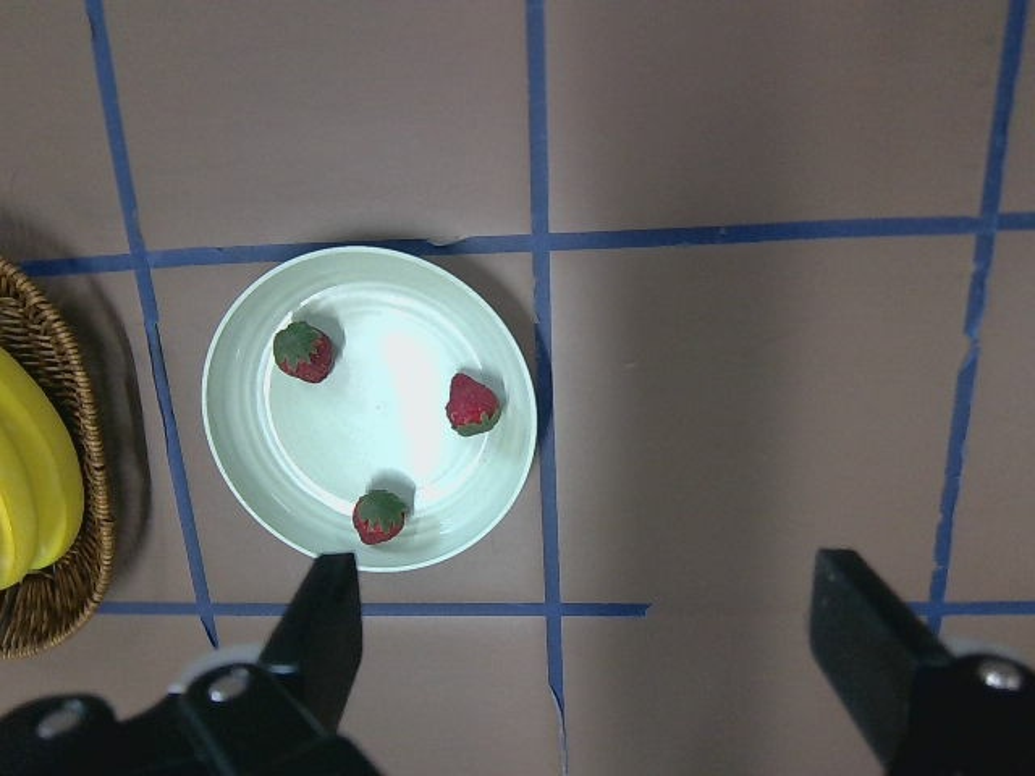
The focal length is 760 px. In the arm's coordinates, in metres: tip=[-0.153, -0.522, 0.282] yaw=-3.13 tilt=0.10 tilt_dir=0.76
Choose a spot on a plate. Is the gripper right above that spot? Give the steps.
Plate: at (299, 448)
Spot straight below the gripper: (596, 319)
Error right in the image ≈ -0.182 m
Error up in the image ≈ -0.079 m
Image right, in the arm's axes = (cos(yaw), sin(yaw)) = (cos(-3.13), sin(-3.13)) = (-1.000, -0.012)
Image up, in the arm's axes = (-sin(yaw), cos(yaw)) = (0.012, -1.000)
Move = error right × image right + error up × image up = -0.182 × (-1.000, -0.012) + (-0.079) × (0.012, -1.000) = (0.181, 0.081) m
New position = tip + move = (-0.153, -0.522) + (0.181, 0.081) = (0.028, -0.441) m
Length of the move = √(0.181² + 0.081²) = 0.198 m
Lined up (within 0.02 m)? 0.198 ≥ 0.02, so no
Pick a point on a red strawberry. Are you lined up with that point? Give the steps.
Red strawberry: at (303, 354)
Spot straight below the gripper: (596, 319)
Error right in the image ≈ -0.163 m
Error up in the image ≈ -0.014 m
Image right, in the arm's axes = (cos(yaw), sin(yaw)) = (cos(-3.13), sin(-3.13)) = (-1.000, -0.012)
Image up, in the arm's axes = (-sin(yaw), cos(yaw)) = (0.012, -1.000)
Move = error right × image right + error up × image up = -0.163 × (-1.000, -0.012) + (-0.014) × (0.012, -1.000) = (0.163, 0.016) m
New position = tip + move = (-0.153, -0.522) + (0.163, 0.016) = (0.010, -0.506) m
Length of the move = √(0.163² + 0.016²) = 0.164 m
Lined up (within 0.02 m)? 0.164 ≥ 0.02, so no
